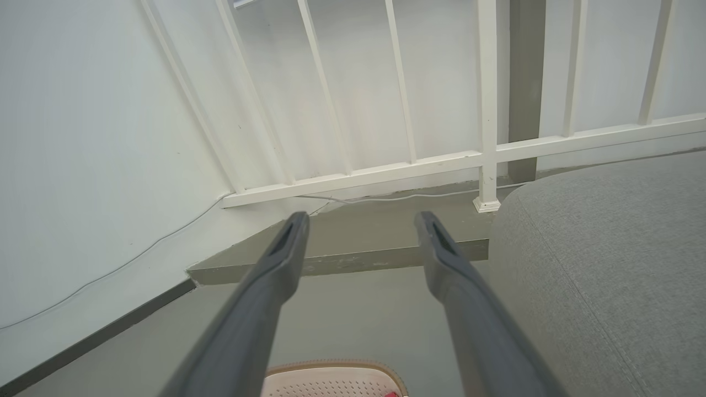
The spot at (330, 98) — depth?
0.711 m.
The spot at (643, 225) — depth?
0.272 m.
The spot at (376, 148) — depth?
1.018 m.
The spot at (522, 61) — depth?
0.762 m.
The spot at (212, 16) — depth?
0.768 m.
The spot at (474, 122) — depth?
0.925 m.
